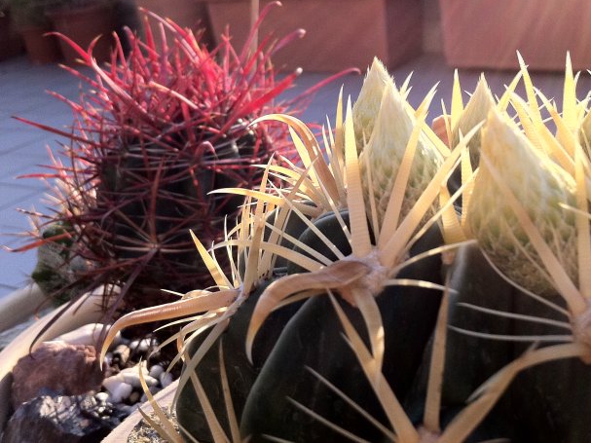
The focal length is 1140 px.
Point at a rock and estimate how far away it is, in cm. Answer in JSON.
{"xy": [55, 371], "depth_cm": 54.2}
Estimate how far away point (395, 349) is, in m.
0.328
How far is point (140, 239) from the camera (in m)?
0.515
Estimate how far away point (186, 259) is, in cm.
51.7
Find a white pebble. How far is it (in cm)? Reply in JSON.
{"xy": [87, 335], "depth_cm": 59.5}
